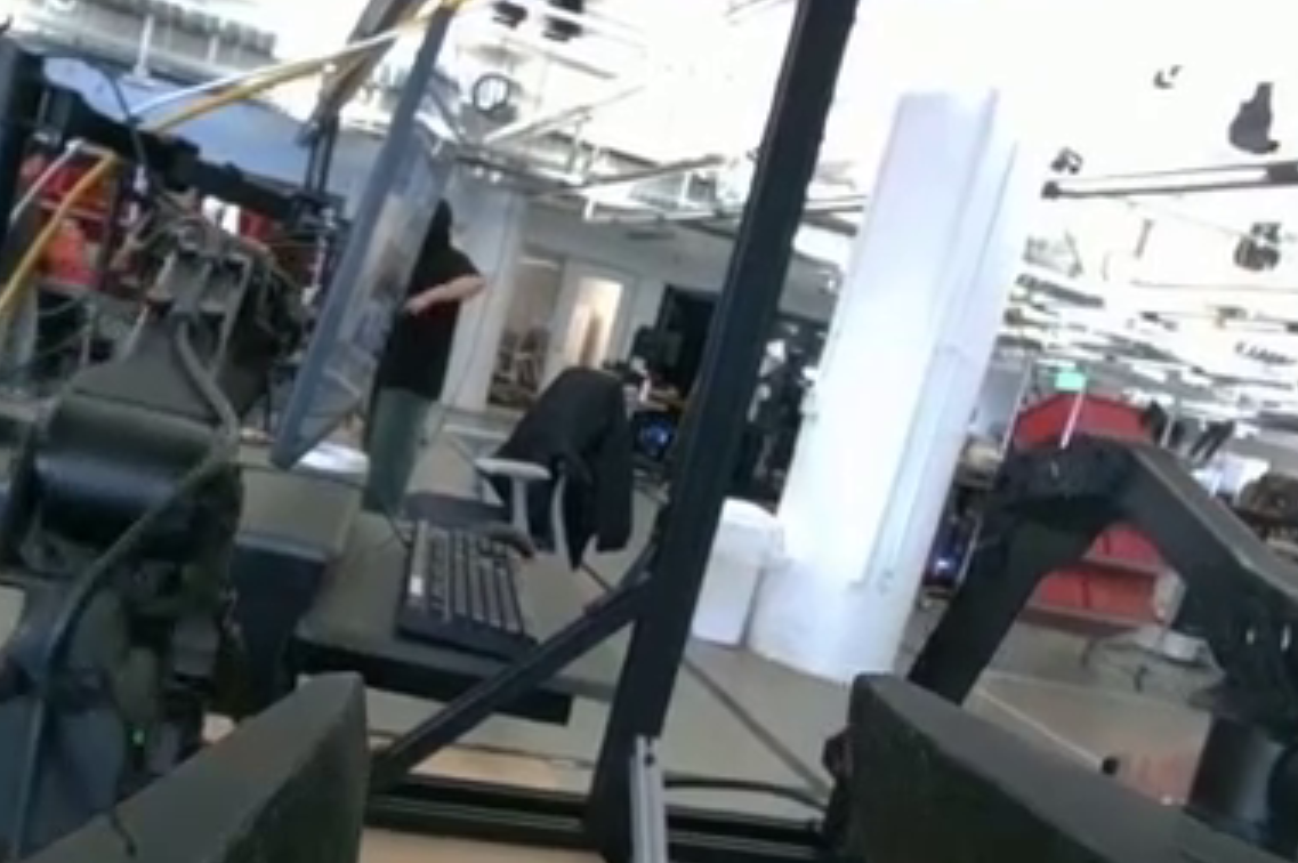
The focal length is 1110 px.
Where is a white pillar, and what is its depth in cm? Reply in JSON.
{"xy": [936, 248], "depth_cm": 406.5}
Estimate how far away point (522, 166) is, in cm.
528.4
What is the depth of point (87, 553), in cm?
41.5
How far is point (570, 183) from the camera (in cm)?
525.8
